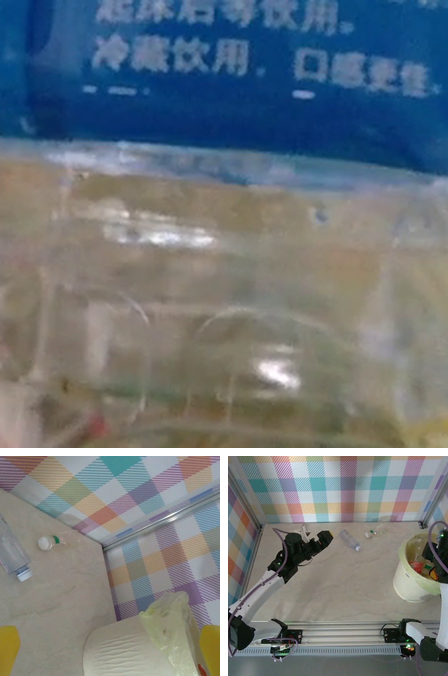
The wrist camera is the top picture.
the spot at x=329, y=71 depth (from camera): 2 inches
camera depth of the spot at x=278, y=142: 2 inches
camera depth of the spot at x=248, y=30: 2 inches
the spot at x=324, y=28 distance to camera: 2 inches
lens-to-spot at x=301, y=42 distance: 2 inches
